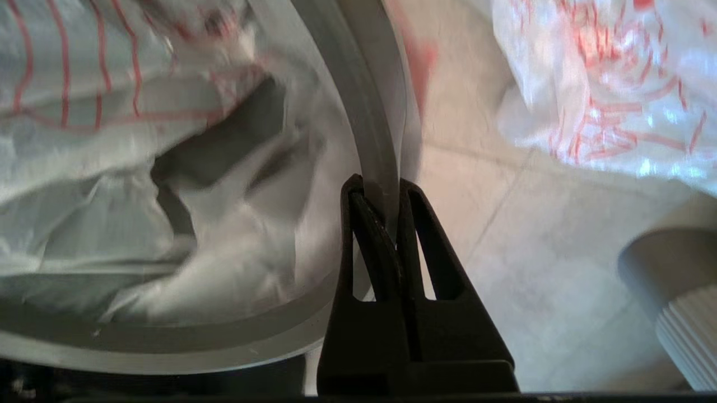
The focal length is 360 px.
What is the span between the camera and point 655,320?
46.1cm

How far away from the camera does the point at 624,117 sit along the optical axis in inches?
11.72

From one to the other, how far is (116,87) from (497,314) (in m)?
0.617

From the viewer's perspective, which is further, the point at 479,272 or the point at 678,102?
the point at 479,272

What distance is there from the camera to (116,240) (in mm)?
195

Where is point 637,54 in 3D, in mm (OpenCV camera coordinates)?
(198, -106, 254)

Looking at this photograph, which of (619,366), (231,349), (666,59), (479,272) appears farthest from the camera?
(619,366)

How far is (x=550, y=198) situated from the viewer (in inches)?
18.42

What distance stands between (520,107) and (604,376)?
2.266 feet

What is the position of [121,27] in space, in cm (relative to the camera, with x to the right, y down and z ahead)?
(-12.6, -9.1, 18.4)

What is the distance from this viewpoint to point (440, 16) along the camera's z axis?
13.51 inches

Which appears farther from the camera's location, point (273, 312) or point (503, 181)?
point (503, 181)

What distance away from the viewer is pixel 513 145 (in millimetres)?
423

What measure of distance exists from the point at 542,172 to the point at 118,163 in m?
0.437

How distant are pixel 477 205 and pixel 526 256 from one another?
0.433ft

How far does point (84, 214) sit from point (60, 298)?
4.6 cm

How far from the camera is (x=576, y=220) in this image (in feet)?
1.603

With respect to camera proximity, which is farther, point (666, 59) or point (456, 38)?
point (456, 38)

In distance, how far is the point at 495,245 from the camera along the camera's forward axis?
0.520 meters

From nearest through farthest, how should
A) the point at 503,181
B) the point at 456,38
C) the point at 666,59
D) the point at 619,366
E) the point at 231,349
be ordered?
1. the point at 231,349
2. the point at 666,59
3. the point at 456,38
4. the point at 503,181
5. the point at 619,366

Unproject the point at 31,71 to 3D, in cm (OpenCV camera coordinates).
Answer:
(-16.1, -6.3, 17.1)

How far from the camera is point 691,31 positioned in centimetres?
21.5

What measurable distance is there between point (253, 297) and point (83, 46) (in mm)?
155
